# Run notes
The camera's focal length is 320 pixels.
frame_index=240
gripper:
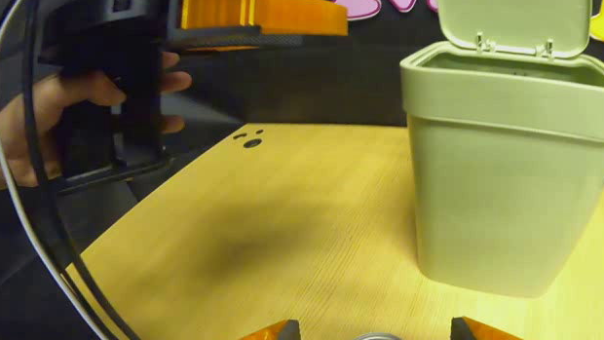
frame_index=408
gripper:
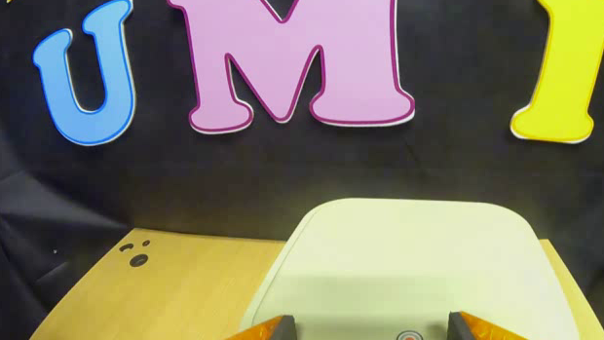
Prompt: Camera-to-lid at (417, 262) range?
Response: 18.9 cm

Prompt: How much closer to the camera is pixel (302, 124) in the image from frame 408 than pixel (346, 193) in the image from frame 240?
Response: 9.7 cm

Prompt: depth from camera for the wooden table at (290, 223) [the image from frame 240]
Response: 51.8 cm

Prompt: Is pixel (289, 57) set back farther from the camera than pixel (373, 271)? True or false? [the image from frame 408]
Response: True

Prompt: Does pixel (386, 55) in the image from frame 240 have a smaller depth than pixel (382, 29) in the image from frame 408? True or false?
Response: False

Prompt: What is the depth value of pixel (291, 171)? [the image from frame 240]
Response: 66.8 cm

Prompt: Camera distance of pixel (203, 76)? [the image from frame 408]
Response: 43.7 cm

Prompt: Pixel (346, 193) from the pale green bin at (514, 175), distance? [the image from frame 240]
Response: 36.4 cm

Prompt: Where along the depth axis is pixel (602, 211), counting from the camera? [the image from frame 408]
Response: 41.0 cm

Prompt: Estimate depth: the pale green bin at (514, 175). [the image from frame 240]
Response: 20.2 cm

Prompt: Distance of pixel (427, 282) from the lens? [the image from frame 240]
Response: 33.7 cm

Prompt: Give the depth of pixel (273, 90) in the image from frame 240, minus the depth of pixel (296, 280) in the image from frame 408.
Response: 61.9 cm

